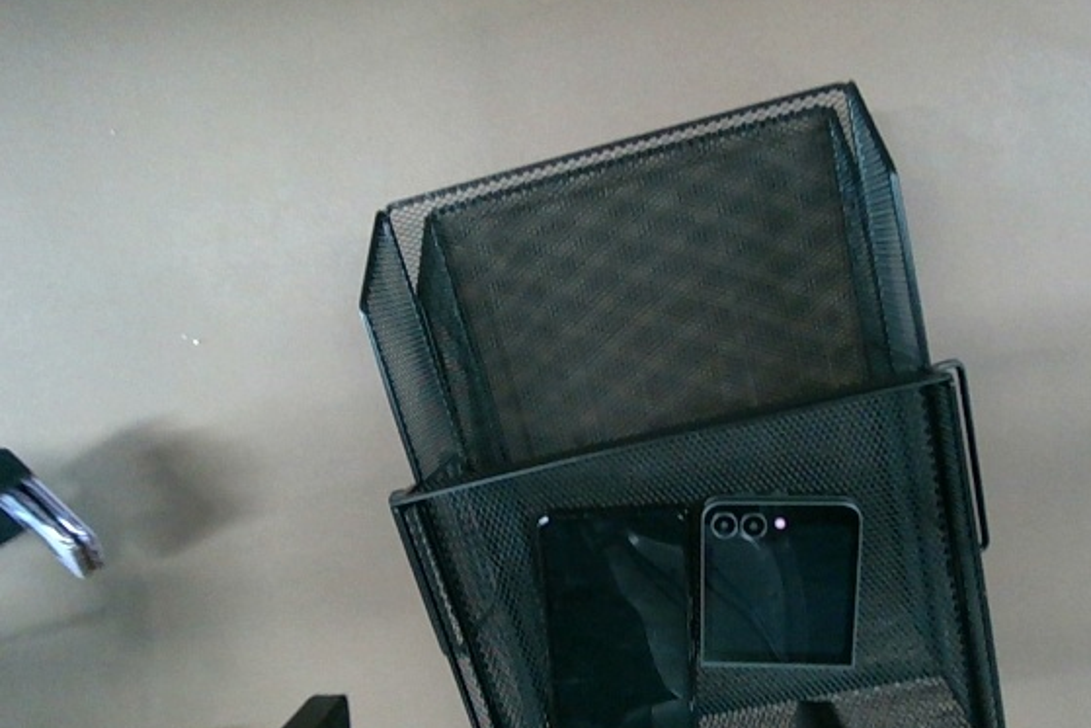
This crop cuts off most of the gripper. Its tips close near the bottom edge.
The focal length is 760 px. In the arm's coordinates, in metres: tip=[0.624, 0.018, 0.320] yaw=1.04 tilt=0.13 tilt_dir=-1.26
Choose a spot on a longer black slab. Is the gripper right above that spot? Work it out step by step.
Longer black slab: at (615, 645)
Going straight down, the gripper lands at: (638, 482)
Gap right in the image ≈ -0.011 m
Gap up in the image ≈ -0.078 m
Image right, in the arm's axes = (cos(yaw), sin(yaw)) = (cos(1.04), sin(1.04)) = (0.506, 0.862)
Image up, in the arm's axes = (-sin(yaw), cos(yaw)) = (-0.862, 0.506)
Move = gap right × image right + gap up × image up = -0.011 × (0.506, 0.862) + (-0.078) × (-0.862, 0.506) = (0.062, -0.049) m
New position = tip + move = (0.624, 0.018) + (0.062, -0.049) = (0.686, -0.031) m
Distance to move = √(0.062² + (-0.049)²) = 0.079 m
Lined up (within 0.02 m)? 0.079 ≥ 0.02, so no
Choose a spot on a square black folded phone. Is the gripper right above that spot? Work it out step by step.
Square black folded phone: at (777, 582)
Going straight down, the gripper lands at: (638, 482)
Gap right in the image ≈ 0.065 m
Gap up in the image ≈ -0.042 m
Image right, in the arm's axes = (cos(yaw), sin(yaw)) = (cos(1.04), sin(1.04)) = (0.506, 0.862)
Image up, in the arm's axes = (-sin(yaw), cos(yaw)) = (-0.862, 0.506)
Move = gap right × image right + gap up × image up = 0.065 × (0.506, 0.862) + (-0.042) × (-0.862, 0.506) = (0.069, 0.035) m
New position = tip + move = (0.624, 0.018) + (0.069, 0.035) = (0.693, 0.053) m
Distance to move = √(0.069² + 0.035²) = 0.077 m
Lined up (within 0.02 m)? 0.077 ≥ 0.02, so no
